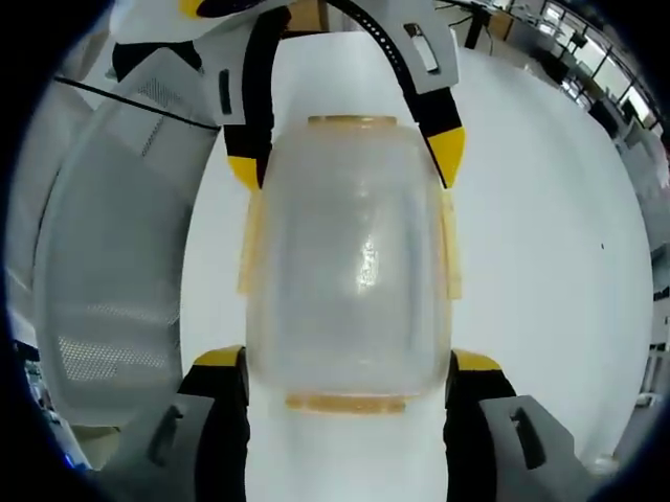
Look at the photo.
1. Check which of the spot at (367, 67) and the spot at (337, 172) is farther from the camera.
spot at (367, 67)
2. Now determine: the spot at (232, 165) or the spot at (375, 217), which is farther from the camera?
spot at (375, 217)
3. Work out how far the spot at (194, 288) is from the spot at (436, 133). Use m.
0.234
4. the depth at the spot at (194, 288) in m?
0.184
